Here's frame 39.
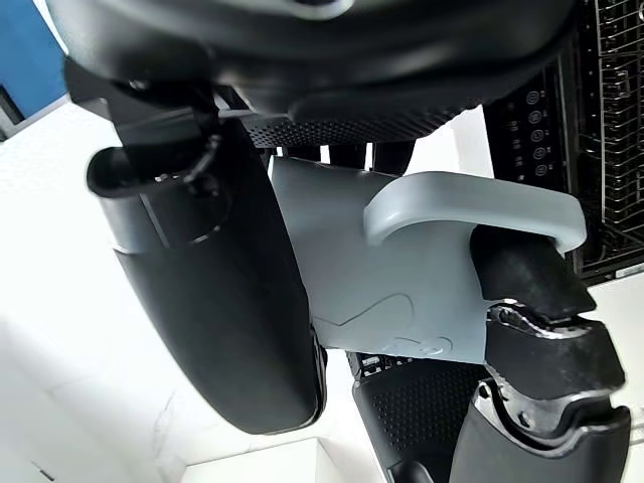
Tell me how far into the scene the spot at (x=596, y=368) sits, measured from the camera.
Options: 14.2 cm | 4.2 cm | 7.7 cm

7.7 cm

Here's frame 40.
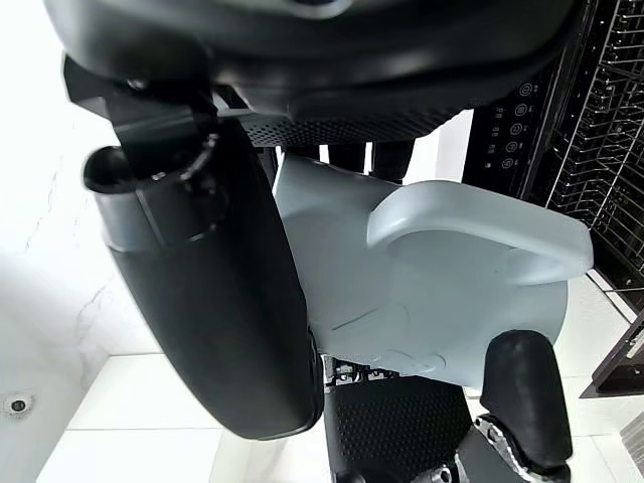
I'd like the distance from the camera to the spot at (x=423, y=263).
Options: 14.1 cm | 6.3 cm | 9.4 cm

9.4 cm

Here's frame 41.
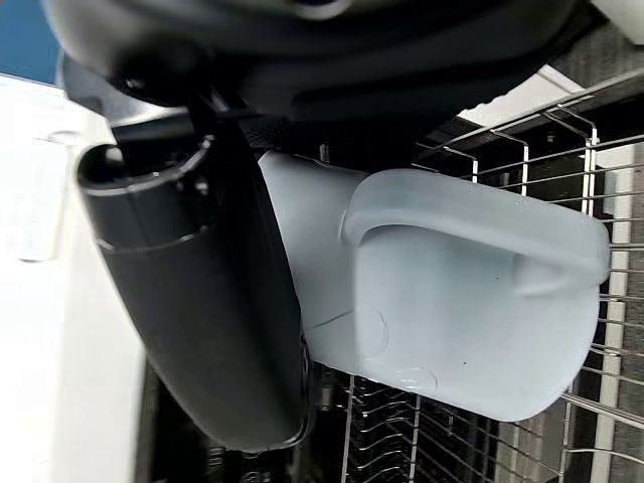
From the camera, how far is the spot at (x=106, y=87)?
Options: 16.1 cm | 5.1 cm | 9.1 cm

5.1 cm

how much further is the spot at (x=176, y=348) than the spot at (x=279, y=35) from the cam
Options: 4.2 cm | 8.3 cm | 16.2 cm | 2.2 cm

2.2 cm

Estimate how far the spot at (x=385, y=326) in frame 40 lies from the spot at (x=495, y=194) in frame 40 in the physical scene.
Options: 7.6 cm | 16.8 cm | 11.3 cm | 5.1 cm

5.1 cm

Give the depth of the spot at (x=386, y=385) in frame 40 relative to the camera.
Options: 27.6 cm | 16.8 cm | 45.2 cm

16.8 cm

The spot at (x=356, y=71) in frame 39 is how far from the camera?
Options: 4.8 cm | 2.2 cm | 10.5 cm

4.8 cm

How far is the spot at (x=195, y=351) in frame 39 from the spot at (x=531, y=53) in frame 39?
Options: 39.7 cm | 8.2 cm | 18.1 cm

8.2 cm

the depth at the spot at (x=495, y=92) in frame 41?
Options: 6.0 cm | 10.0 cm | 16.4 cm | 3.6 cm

6.0 cm

